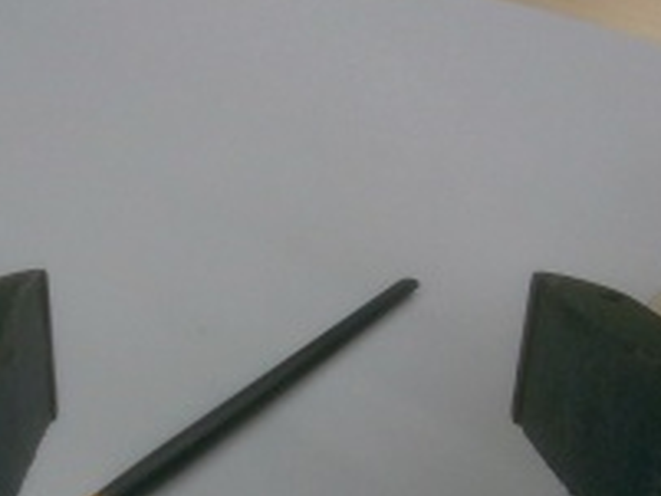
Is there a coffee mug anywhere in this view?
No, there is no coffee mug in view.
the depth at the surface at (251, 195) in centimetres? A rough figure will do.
25 centimetres
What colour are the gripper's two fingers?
They are a dark, blackish grey.
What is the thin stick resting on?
It is resting on a plain, pale grey surface.
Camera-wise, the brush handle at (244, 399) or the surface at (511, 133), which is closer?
the brush handle at (244, 399)
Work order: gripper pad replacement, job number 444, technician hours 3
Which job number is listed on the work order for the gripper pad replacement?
The job number is 444.
